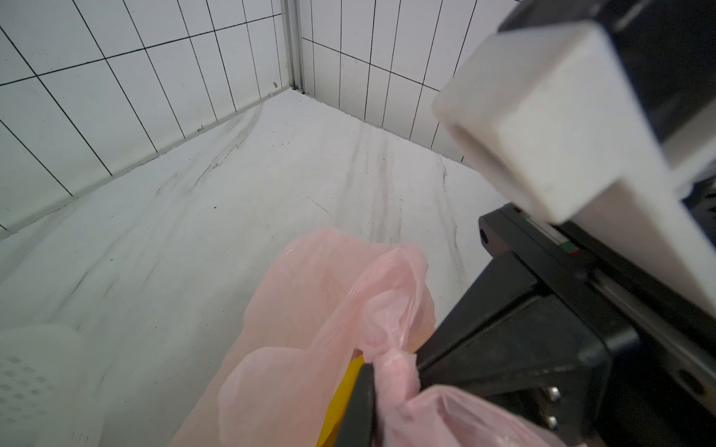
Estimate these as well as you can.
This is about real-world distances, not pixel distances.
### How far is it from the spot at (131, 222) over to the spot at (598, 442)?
49.9cm

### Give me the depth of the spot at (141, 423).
24.8cm

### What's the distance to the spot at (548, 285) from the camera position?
8.7cm

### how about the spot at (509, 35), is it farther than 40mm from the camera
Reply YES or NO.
YES

